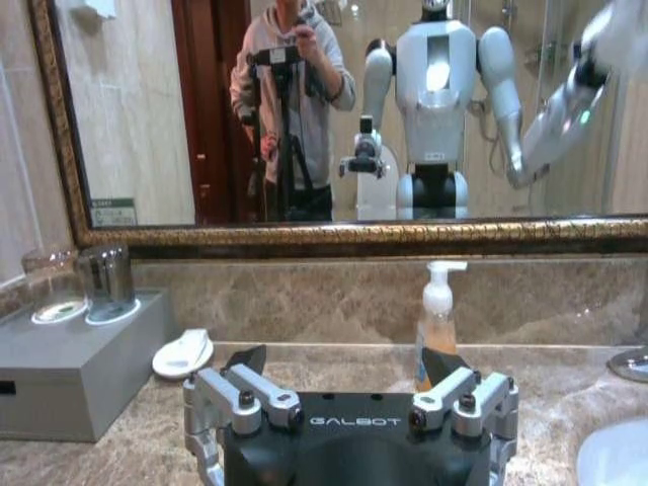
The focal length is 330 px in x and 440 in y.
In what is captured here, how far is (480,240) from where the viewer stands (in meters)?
0.476

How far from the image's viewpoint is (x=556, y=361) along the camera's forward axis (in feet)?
1.523

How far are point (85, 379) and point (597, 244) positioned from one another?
2.242ft

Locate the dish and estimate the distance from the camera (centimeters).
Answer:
(182, 354), 48.5 centimeters

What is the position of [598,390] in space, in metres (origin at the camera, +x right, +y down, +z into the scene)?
(0.349, 0.141, 0.418)

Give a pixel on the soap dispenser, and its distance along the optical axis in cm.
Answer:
(437, 320), 40.7 cm

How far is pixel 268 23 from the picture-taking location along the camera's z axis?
1.325 meters

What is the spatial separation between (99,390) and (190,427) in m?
0.338

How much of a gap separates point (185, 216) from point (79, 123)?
37.8 centimetres

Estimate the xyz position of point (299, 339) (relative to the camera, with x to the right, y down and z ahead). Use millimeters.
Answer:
(-48, 116, 535)

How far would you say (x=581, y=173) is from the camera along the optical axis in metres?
1.890

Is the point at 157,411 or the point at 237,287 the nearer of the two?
the point at 157,411

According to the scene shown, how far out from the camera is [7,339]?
0.440 meters

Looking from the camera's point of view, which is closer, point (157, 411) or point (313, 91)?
point (157, 411)

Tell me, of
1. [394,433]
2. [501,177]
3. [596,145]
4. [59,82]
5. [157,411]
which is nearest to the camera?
[394,433]

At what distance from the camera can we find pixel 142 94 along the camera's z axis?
828 millimetres

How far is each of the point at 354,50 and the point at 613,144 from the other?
1.597m

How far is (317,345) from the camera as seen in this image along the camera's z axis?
52.9cm

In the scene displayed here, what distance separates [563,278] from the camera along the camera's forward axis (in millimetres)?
476
